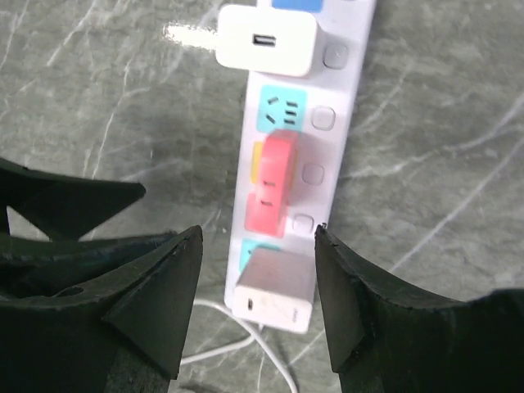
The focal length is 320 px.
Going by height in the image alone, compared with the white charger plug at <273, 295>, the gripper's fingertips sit higher.
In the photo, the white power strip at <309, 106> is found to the right of the gripper.
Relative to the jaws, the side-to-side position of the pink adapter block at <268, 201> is 5 millimetres to the right.
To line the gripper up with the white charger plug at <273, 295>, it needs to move 9 millimetres to the right.
